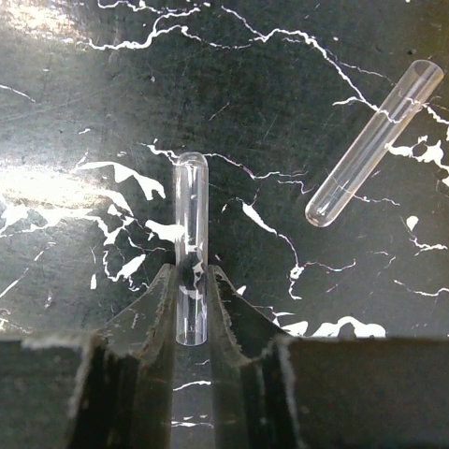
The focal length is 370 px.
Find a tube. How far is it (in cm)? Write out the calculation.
Pixel: (423, 77)
Opposite edges: (313, 224), (433, 62)
Apparent size = sqrt((433 - 313)**2 + (224 - 62)**2) = 202 px
Real size ~ 8.3 cm
Depth = focal length * real size / apparent size = 370 * 8.3 / 202 = 15.2 cm
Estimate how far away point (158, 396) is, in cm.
6.9
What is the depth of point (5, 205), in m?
0.139
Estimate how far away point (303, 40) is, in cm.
14.2
